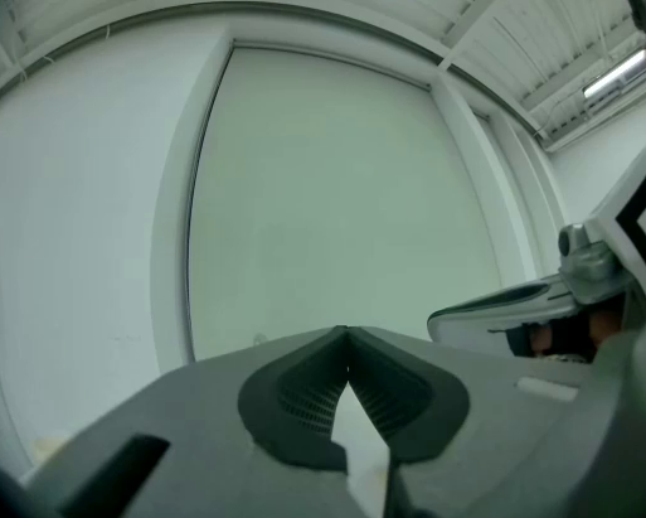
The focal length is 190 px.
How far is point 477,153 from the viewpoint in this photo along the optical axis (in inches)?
33.71

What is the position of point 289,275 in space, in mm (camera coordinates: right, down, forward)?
(-105, 51, 591)

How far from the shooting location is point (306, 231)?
627 millimetres

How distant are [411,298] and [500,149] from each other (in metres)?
1.99

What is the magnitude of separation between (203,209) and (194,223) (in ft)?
0.17

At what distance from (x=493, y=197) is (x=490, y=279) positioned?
0.49 meters

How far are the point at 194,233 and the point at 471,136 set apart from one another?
5.185ft

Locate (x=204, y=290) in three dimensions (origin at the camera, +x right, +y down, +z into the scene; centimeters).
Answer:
(-35.0, 9.8, 52.8)

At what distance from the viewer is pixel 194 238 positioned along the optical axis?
54.2cm

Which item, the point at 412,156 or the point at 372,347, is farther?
the point at 412,156

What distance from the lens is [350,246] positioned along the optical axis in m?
0.65

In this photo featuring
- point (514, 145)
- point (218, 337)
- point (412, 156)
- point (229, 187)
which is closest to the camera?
point (218, 337)

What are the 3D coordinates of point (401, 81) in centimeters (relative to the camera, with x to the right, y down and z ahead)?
(54.7, -130.8, 96.9)

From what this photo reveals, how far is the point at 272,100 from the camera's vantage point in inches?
26.76

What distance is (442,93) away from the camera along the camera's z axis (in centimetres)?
95.5

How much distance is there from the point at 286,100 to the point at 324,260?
29.56 inches

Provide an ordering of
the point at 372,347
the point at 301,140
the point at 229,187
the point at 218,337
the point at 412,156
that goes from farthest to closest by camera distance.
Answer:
the point at 412,156 → the point at 301,140 → the point at 229,187 → the point at 218,337 → the point at 372,347

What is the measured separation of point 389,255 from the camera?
68.4 centimetres

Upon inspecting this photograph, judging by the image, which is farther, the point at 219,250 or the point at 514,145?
the point at 514,145

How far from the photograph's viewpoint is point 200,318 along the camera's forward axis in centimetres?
51.3

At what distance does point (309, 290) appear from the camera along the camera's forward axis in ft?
1.96

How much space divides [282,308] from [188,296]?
0.28 meters

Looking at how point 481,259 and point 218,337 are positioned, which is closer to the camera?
point 218,337
